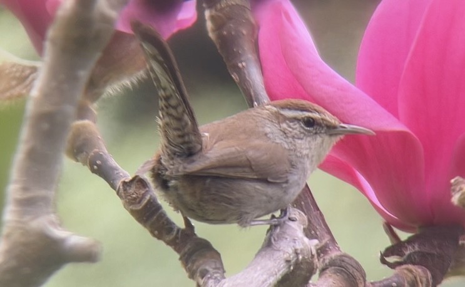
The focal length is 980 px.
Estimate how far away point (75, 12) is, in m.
0.19
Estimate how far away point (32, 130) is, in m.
0.19
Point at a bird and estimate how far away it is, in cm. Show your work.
Position in the image: (232, 148)
Endpoints: (159, 122), (307, 177)
Size in the image = √((307 − 159)² + (177 − 122)²) = 158 px
True size ≈ 5.5 cm
Depth = focal length × true size ÷ size in the image = 980 × 5.5 ÷ 158 = 34.1 cm
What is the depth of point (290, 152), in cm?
37.1
